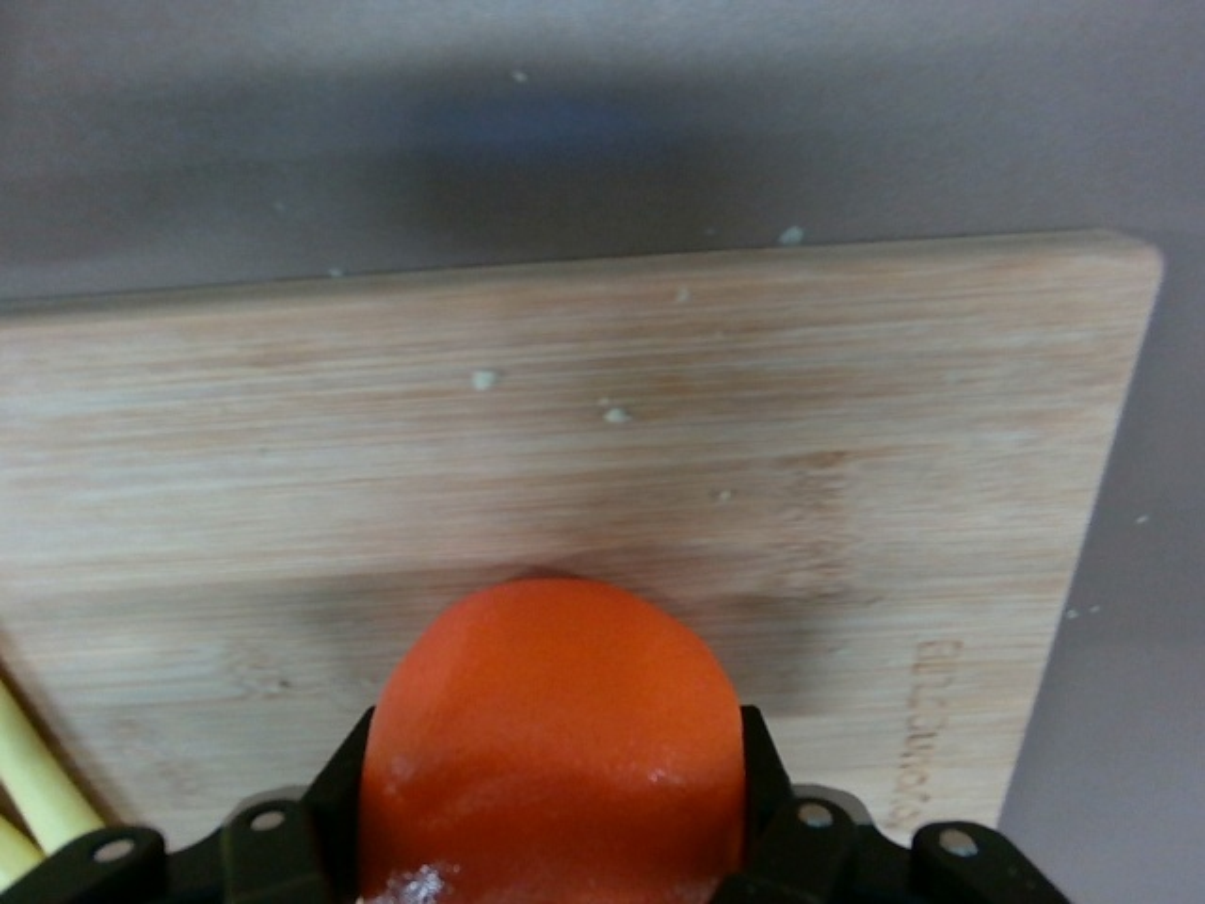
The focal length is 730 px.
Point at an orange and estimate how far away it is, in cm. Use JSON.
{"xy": [554, 758], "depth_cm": 11.1}
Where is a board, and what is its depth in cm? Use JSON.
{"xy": [835, 452], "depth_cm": 13.6}
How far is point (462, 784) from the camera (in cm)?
11.0
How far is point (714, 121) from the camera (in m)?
0.121
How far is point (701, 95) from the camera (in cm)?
11.9
